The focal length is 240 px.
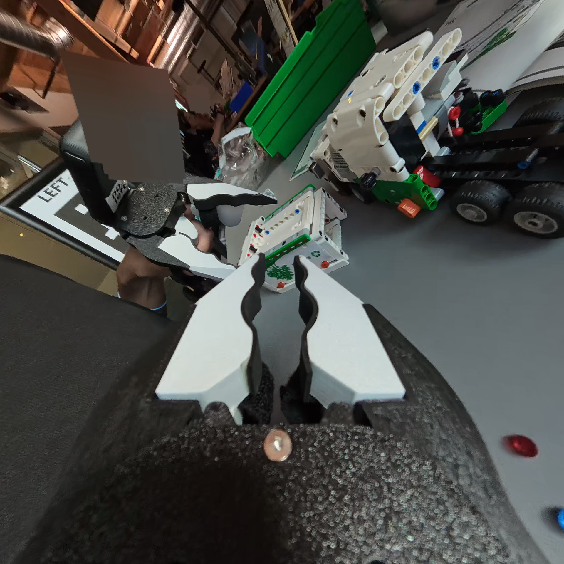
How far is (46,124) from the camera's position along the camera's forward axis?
313.6 cm

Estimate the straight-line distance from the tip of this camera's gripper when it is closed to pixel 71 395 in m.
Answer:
0.244

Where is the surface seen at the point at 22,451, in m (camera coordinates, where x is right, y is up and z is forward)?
(-0.203, -0.133, 0.185)

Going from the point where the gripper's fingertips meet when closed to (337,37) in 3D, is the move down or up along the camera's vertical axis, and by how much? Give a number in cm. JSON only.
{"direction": "up", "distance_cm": 43.8}

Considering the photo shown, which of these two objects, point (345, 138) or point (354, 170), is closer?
point (345, 138)

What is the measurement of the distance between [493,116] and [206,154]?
2598 millimetres

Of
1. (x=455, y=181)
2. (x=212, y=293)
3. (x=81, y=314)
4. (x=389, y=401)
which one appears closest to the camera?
(x=389, y=401)

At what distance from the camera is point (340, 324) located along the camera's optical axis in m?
0.085

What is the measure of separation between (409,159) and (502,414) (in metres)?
0.156

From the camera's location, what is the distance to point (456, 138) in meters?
0.166

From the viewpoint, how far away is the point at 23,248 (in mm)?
1837

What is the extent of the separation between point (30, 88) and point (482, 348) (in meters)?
5.855

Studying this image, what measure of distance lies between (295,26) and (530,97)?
192.45 inches

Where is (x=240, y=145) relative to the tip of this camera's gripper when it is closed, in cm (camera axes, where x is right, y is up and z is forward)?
(-10.6, 33.8, 45.8)

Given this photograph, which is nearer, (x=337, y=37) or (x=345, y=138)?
(x=345, y=138)

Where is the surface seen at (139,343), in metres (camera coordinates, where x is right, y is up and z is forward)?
(-0.180, -0.078, 0.298)

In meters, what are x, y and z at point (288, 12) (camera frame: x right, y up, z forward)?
(0.102, 3.961, 3.482)

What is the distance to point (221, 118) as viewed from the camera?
2.826m

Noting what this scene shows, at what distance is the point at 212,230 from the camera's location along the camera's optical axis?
1.060ft

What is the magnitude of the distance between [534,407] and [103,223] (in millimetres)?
359

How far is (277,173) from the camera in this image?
545mm

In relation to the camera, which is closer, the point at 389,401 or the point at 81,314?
the point at 389,401

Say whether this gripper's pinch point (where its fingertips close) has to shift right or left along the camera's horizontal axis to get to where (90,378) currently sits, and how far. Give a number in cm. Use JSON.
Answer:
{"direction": "left", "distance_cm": 19.5}

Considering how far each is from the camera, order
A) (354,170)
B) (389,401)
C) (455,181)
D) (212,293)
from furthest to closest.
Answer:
(354,170) > (455,181) > (212,293) > (389,401)

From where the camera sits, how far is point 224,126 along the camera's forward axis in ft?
9.322

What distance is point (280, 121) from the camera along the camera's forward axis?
49.8 cm

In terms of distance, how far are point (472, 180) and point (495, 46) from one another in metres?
0.152
